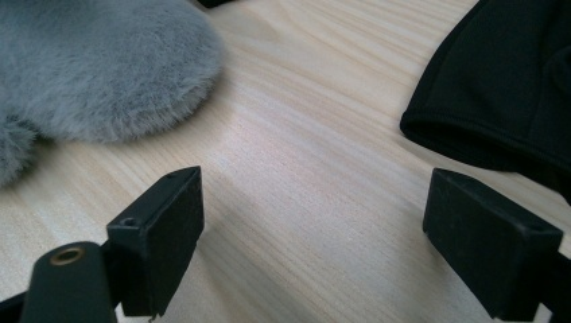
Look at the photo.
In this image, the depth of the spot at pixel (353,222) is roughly 10.5 centimeters.
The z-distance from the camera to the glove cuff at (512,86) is 11.3 centimeters.
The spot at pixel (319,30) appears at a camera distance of 15.8 centimeters.
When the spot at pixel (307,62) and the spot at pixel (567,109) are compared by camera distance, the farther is the spot at pixel (307,62).
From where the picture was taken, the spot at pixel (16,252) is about 10.4 centimeters away.
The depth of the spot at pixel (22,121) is 11.5 centimeters.
